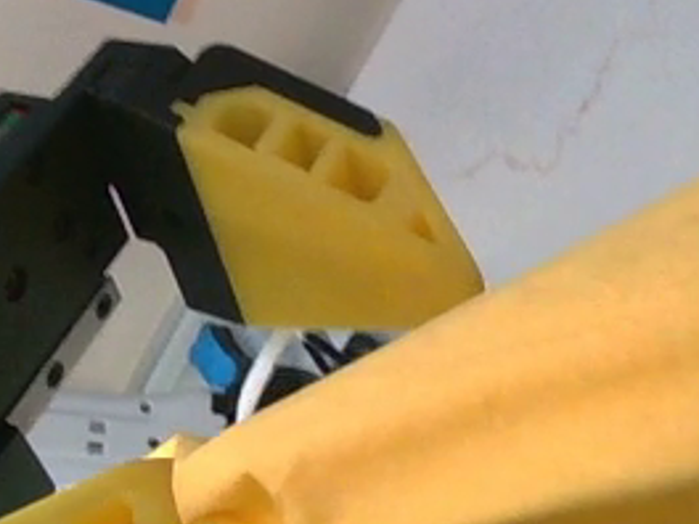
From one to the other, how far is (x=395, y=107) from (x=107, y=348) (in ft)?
1.14

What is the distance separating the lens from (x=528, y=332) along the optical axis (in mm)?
80

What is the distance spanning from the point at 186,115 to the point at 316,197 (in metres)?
0.03

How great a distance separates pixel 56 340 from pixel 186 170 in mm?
47

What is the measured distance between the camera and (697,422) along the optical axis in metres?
0.08

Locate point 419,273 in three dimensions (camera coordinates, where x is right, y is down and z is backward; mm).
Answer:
(12, 2, -191)

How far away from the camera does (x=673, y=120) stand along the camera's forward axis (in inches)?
21.81

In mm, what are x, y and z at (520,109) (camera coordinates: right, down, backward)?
(100, -92, -639)

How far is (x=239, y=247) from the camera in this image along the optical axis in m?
0.21

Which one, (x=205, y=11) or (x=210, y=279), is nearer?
(x=210, y=279)

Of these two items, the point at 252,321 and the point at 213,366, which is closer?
the point at 252,321

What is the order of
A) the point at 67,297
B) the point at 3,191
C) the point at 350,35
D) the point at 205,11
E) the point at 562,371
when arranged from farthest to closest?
the point at 350,35 > the point at 205,11 > the point at 67,297 > the point at 3,191 > the point at 562,371

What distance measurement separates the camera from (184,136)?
0.19m

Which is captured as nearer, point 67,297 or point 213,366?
point 67,297

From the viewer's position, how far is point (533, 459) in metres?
0.08

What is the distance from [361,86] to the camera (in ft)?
2.53

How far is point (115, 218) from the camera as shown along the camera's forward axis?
0.727 feet

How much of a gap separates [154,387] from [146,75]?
0.73m

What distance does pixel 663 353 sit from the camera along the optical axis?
7.7cm

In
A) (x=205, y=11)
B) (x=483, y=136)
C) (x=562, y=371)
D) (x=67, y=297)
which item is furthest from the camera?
(x=205, y=11)

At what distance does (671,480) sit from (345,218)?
0.379ft

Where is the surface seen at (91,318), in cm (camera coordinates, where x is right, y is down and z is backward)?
(-5.8, 1.3, -23.1)

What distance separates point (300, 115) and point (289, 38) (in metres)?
0.62
